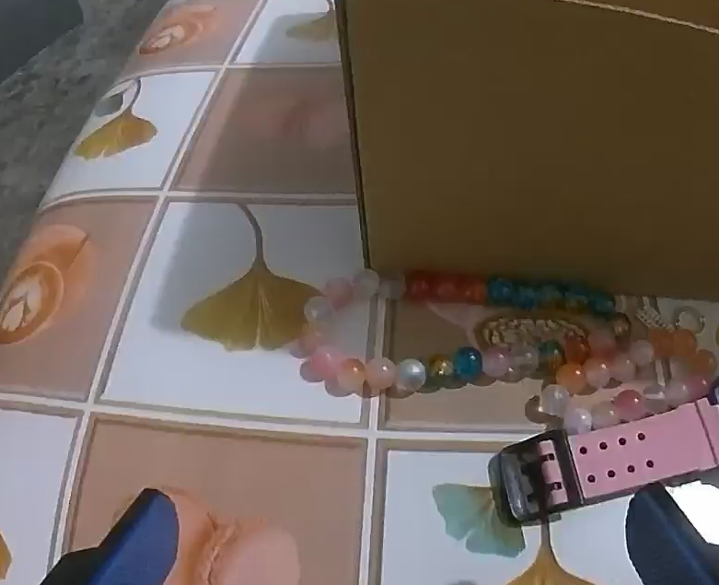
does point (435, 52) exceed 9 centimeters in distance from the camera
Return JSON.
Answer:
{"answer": true}
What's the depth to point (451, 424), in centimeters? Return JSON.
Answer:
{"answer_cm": 17.1}
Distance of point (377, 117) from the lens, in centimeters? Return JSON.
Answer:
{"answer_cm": 14.2}
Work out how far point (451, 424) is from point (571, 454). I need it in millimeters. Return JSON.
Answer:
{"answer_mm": 39}
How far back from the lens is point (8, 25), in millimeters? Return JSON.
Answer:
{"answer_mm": 1141}
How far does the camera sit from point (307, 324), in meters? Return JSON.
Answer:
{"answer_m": 0.195}
